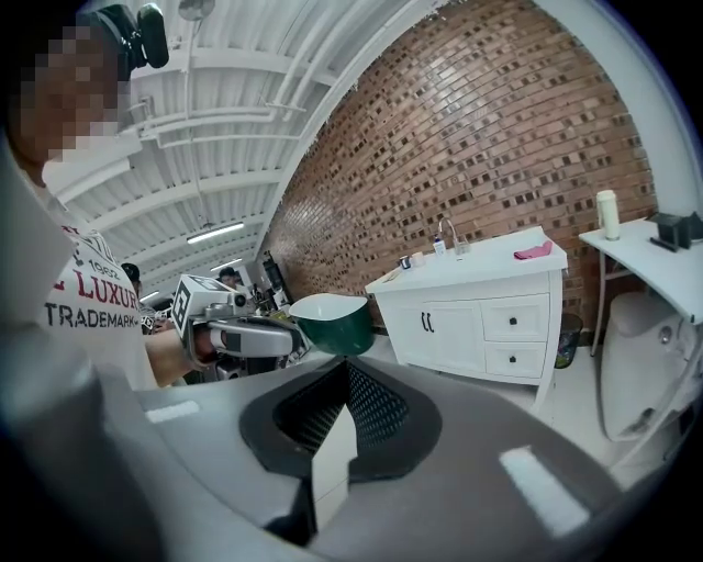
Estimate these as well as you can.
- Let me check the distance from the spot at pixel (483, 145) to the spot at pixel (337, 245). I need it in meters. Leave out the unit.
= 1.755
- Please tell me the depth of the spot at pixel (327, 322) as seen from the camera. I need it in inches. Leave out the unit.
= 64.3
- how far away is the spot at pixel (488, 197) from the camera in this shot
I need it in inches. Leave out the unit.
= 30.8
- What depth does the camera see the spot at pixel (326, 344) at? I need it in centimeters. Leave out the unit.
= 181.9
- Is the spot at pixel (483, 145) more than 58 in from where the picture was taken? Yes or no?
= No
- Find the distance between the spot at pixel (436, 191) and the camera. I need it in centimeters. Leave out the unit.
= 101.8
